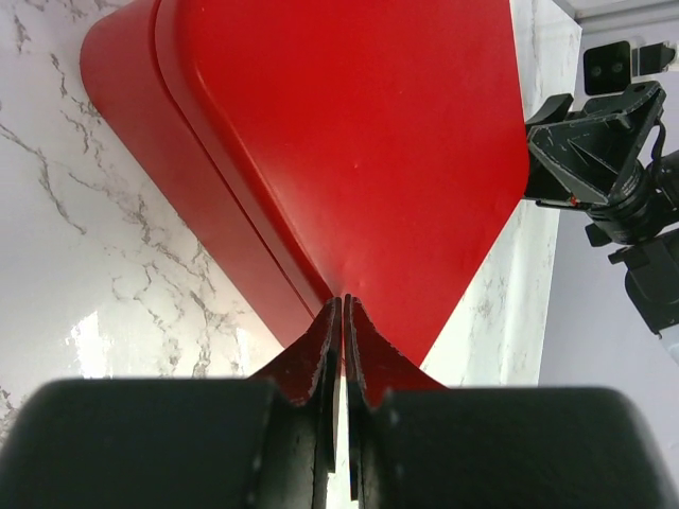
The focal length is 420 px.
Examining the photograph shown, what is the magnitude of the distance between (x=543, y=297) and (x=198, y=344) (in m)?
0.568

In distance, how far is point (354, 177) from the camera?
0.490ft

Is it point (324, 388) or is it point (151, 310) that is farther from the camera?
point (151, 310)

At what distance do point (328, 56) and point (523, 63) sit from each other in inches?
14.73

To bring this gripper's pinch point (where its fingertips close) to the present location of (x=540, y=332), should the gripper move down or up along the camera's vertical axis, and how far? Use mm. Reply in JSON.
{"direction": "down", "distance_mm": 101}

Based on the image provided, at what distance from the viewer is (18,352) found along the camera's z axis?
13.7 cm

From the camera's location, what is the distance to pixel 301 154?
0.129 m

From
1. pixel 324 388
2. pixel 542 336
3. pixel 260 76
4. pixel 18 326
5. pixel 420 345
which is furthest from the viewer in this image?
pixel 542 336

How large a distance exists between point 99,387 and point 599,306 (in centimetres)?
75.2

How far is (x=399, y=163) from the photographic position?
0.168 m

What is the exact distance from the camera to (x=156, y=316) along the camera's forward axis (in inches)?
6.75

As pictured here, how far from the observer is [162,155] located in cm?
13.7

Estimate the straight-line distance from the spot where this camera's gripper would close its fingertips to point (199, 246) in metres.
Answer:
0.074

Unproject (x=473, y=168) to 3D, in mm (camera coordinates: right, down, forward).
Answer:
(67, -46, 219)

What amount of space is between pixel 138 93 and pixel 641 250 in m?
0.395

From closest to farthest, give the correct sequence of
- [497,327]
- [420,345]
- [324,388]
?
1. [324,388]
2. [420,345]
3. [497,327]

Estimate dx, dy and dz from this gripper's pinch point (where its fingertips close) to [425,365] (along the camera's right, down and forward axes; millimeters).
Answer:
(72, 77, 214)

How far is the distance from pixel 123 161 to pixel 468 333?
1.182ft

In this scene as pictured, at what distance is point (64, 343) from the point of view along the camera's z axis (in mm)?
147

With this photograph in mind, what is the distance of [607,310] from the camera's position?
646 millimetres

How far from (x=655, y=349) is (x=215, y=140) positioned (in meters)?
0.727

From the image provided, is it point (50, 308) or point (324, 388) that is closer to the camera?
point (324, 388)

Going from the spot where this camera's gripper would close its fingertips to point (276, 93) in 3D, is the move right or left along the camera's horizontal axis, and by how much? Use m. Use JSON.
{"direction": "left", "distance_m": 0.018}

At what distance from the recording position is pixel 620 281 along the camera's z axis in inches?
24.66

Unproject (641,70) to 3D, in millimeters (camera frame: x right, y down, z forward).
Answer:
(246, -154, 342)

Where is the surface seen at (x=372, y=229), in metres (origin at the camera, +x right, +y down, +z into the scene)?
(0.010, -0.010, 0.161)

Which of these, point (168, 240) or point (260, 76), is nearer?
point (260, 76)
